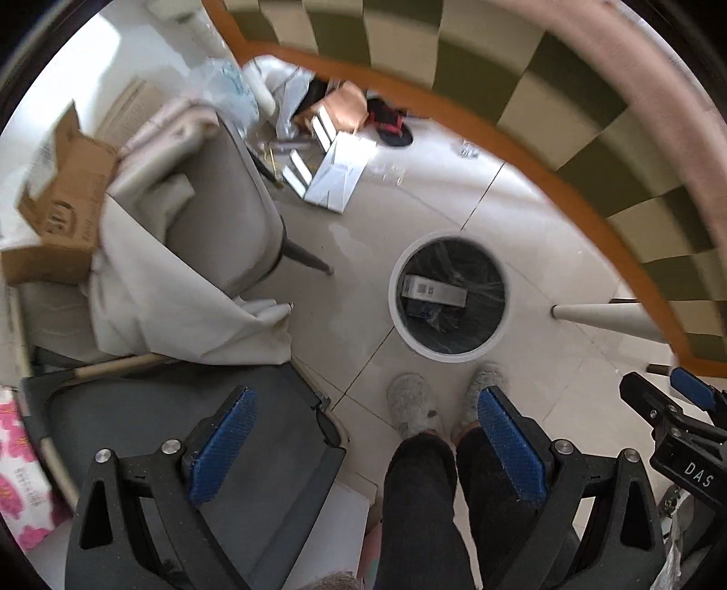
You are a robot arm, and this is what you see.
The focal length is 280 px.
Let me know whether the white bin at (x=449, y=297) is farther from the camera than 0.4 m. Write 1 for yes and 0 for no.
1
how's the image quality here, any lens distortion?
It's a wide fisheye view with dark corners and curved edges, but most things are clear enough to make out.
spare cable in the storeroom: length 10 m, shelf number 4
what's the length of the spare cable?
10 m
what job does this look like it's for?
It looks like tidying up, probably putting rubbish from the floor into a bin.
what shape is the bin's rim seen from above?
The rim is round.
Does pixel (x=231, y=335) fall at a range of less than 0.7 m from the camera? Write 1 for yes and 0 for no.
1
